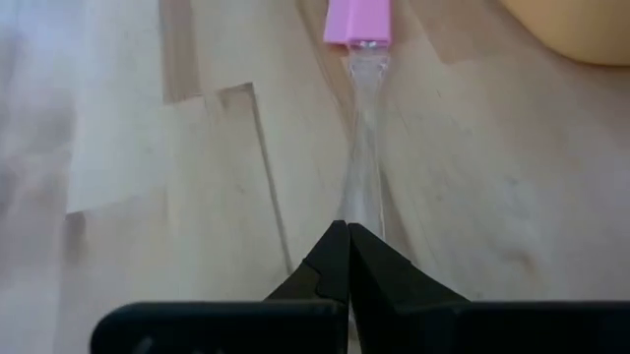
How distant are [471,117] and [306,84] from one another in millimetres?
76

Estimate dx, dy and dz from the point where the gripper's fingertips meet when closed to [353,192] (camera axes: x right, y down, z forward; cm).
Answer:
(0.4, -1.4, 1.8)

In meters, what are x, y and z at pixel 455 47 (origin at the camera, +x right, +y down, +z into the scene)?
(0.068, -0.065, 0.156)

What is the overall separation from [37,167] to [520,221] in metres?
0.205

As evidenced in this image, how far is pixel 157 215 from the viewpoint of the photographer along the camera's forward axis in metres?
0.129

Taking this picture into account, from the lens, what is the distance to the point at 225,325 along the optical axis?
35mm

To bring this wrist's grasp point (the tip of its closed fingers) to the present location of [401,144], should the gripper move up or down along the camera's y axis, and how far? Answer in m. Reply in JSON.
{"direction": "up", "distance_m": 0.034}

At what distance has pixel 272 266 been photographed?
11.7 cm

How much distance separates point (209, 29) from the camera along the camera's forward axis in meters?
0.174

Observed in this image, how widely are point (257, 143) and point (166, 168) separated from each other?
0.041 meters

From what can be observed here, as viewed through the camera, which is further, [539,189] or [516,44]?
[516,44]

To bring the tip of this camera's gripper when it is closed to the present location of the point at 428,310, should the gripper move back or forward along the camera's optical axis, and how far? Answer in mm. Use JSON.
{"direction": "back", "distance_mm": 64}

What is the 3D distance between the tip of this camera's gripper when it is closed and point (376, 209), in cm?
2.1

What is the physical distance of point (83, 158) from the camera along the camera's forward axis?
0.144m

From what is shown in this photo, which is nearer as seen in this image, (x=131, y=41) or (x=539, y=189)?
(x=539, y=189)

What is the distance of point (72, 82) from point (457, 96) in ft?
0.632

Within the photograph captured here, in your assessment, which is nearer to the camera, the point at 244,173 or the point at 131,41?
the point at 244,173

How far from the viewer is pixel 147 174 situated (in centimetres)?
13.8

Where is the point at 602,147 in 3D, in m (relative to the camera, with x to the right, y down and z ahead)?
(0.115, -0.013, 0.127)

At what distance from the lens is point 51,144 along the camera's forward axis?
148 millimetres

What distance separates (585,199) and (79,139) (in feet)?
0.712

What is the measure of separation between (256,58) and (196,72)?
3.1 centimetres

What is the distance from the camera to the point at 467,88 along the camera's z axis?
0.475 ft

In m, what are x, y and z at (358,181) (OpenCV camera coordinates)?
(0.017, 0.001, 0.130)

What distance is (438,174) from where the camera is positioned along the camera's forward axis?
12.8 cm
